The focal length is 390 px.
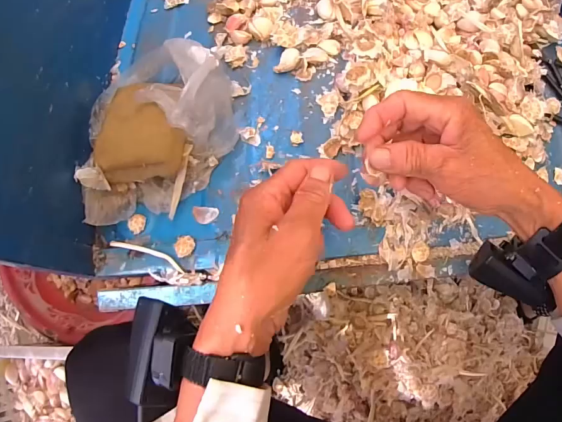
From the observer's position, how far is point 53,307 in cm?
62.1

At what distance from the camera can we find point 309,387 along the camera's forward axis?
0.532 metres

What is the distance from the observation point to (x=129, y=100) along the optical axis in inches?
14.09

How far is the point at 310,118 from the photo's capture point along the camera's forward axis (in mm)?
384

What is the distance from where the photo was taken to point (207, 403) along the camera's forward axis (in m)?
0.198

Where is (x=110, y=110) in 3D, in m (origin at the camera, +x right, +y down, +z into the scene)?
(-0.181, -0.100, 0.365)

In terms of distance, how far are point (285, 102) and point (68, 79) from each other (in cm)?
22.9

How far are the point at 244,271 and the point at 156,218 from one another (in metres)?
0.180

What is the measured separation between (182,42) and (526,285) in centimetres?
36.9

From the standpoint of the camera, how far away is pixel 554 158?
35.8 centimetres

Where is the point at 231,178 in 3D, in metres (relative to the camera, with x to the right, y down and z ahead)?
(-0.048, -0.031, 0.373)

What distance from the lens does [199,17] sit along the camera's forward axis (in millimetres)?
430

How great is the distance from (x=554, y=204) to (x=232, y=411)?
24.7cm

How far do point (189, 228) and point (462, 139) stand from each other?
253mm

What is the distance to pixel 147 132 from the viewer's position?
1.082 ft

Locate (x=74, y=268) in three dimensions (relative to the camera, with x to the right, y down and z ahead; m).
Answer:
(-0.196, 0.051, 0.322)

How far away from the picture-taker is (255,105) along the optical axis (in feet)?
1.286

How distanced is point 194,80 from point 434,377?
42.2cm
